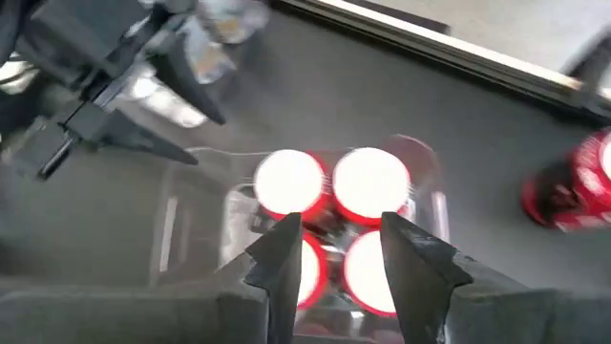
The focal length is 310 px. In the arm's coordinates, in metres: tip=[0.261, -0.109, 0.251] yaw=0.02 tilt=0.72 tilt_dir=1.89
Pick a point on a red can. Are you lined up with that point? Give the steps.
Red can: pixel (567, 191)
Where the gripper would land if it went straight down: (376, 260)
Gap right in the image ~ 0.161 m
Gap up in the image ~ 0.049 m
Image right, in the arm's axes = (cos(yaw), sin(yaw)) = (cos(0.02), sin(0.02)) = (1.000, 0.020)
Image up, in the arm's axes = (-sin(yaw), cos(yaw)) = (-0.020, 1.000)
Move = gap right * image right + gap up * image up = 0.161 * (1.000, 0.020) + 0.049 * (-0.020, 1.000) = (0.160, 0.052) m
New position = tip + move = (0.261, -0.109) + (0.160, 0.052) = (0.421, -0.057) m
Distance to move = sqrt(0.160**2 + 0.052**2) = 0.168 m
Lined up (within 0.02 m)? 0.168 >= 0.02, so no
